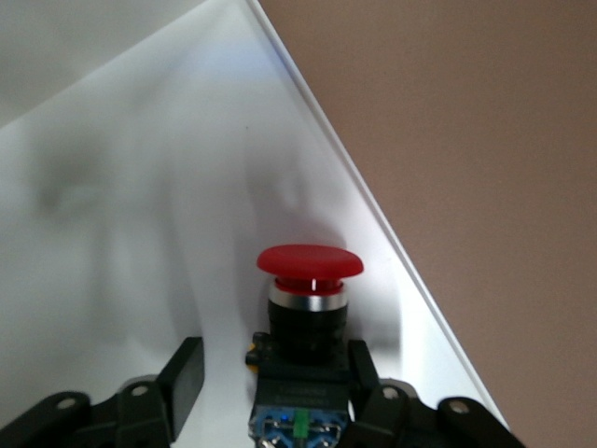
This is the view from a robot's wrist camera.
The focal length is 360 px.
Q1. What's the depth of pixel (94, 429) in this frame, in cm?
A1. 10 centimetres

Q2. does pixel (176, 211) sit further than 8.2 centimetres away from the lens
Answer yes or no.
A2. Yes

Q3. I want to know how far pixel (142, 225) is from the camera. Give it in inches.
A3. 6 inches

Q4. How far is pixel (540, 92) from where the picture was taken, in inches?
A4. 7 inches

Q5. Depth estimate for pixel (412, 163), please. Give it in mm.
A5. 175 millimetres

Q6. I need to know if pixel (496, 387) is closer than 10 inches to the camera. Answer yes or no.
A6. Yes

